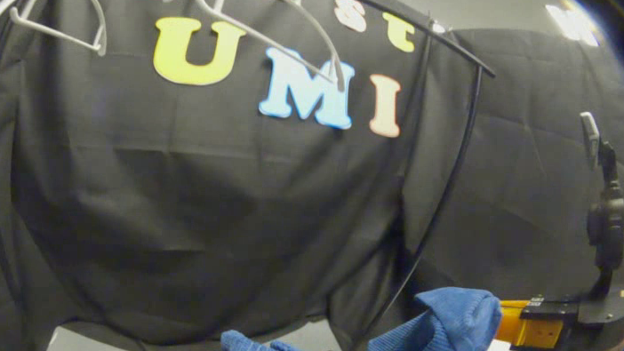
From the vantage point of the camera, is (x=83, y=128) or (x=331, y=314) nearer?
(x=83, y=128)

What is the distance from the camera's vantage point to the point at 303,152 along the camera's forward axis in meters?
1.10

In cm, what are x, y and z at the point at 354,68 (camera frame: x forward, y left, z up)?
(117.3, -21.2, 53.3)

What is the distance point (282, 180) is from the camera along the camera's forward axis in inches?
42.01

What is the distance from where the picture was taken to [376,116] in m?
1.25

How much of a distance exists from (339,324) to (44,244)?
5.144ft

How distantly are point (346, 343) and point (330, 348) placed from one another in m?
0.10

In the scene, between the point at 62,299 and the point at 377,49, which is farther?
the point at 377,49

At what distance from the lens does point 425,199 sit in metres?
1.31

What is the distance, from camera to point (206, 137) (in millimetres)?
914

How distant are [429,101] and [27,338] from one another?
2277mm

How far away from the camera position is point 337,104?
1.14 meters

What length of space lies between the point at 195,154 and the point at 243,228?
0.36 metres

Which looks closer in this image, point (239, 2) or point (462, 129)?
point (239, 2)

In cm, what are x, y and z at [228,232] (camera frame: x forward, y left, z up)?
(98.4, 30.5, -23.7)

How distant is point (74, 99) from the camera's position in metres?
0.63

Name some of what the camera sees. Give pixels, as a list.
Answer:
- hangers (251, 13)

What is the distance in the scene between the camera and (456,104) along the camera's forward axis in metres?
1.25
